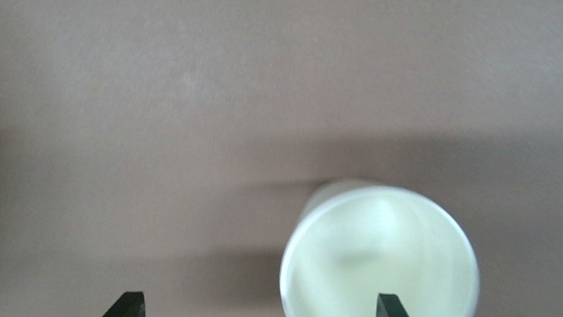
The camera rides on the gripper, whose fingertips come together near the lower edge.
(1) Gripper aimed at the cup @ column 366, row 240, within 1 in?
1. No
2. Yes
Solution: 1
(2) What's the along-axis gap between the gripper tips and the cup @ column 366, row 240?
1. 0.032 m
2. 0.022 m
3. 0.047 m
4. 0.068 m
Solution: 4
